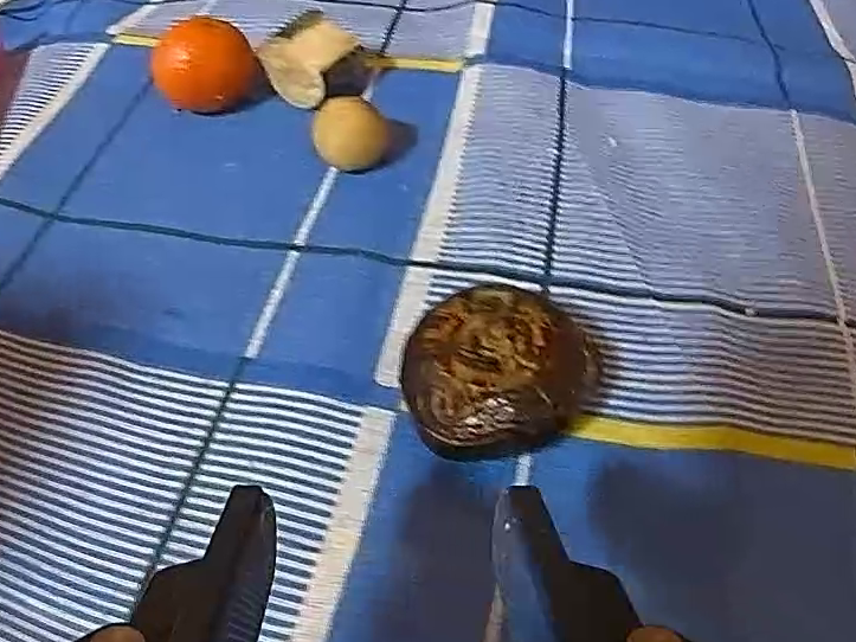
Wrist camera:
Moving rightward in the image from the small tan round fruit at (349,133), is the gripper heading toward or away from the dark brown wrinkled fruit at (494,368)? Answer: toward
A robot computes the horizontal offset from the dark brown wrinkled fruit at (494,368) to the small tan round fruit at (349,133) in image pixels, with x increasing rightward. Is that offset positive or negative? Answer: negative
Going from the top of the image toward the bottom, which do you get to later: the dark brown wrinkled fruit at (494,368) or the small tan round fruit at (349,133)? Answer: the dark brown wrinkled fruit
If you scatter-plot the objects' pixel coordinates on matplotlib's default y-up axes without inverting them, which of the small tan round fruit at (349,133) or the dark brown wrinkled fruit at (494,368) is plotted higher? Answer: the dark brown wrinkled fruit
